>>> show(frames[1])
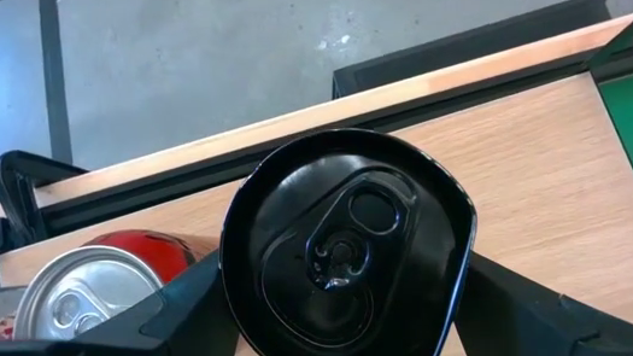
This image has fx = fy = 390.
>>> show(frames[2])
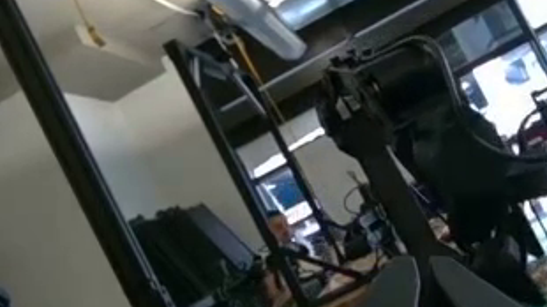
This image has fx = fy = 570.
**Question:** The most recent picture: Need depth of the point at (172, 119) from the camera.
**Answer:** 4.257m

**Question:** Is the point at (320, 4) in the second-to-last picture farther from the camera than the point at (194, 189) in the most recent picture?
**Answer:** no

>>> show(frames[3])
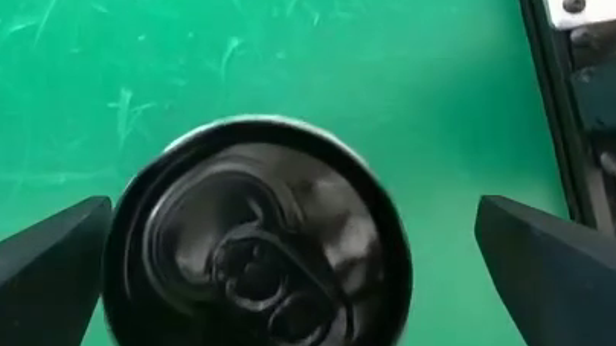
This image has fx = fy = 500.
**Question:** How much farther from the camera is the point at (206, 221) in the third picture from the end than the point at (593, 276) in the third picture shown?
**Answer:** 0.164m

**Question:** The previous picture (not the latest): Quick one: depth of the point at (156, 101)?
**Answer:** 4.311m

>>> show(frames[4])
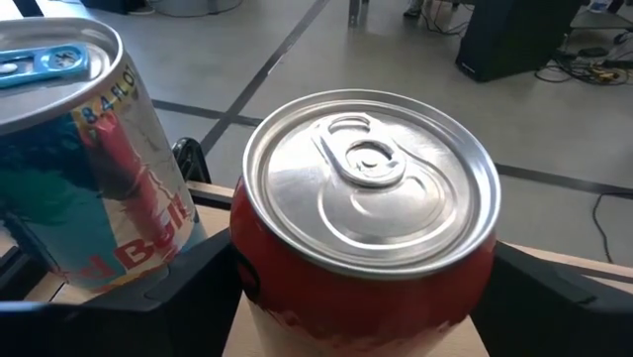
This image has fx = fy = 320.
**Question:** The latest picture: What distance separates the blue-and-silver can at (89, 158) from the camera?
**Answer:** 0.077m

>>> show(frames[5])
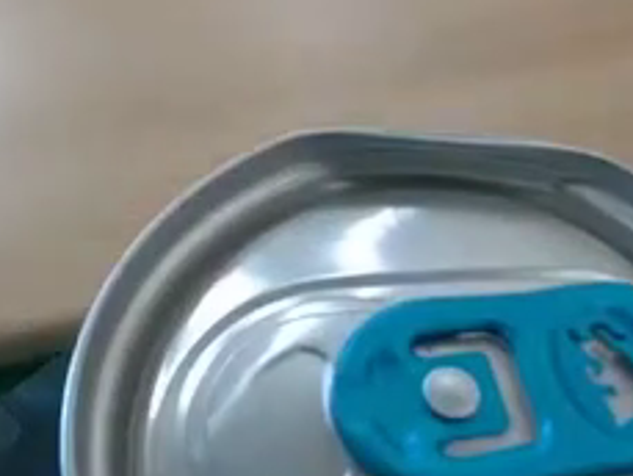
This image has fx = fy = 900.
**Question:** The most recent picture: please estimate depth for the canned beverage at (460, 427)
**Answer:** 0.068m

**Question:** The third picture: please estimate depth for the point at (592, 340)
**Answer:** 0.083m

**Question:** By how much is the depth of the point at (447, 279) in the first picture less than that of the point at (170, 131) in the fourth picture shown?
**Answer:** 1.542m

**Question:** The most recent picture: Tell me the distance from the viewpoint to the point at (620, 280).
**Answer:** 0.076m

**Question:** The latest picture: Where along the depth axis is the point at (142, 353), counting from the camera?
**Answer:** 0.073m

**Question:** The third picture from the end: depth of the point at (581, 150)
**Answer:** 0.230m

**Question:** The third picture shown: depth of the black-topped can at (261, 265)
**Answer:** 0.089m

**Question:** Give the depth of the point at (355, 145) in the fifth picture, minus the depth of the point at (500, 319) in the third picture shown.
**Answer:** -0.170m

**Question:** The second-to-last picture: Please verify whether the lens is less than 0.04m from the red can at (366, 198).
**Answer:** no

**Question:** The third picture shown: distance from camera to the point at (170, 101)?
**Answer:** 0.238m

